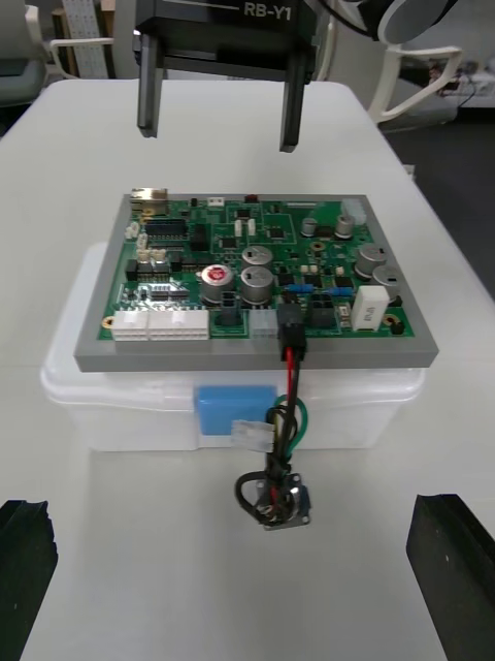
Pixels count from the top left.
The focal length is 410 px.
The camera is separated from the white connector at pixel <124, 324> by 21.2 cm.
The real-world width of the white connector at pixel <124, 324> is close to 1.8 cm.
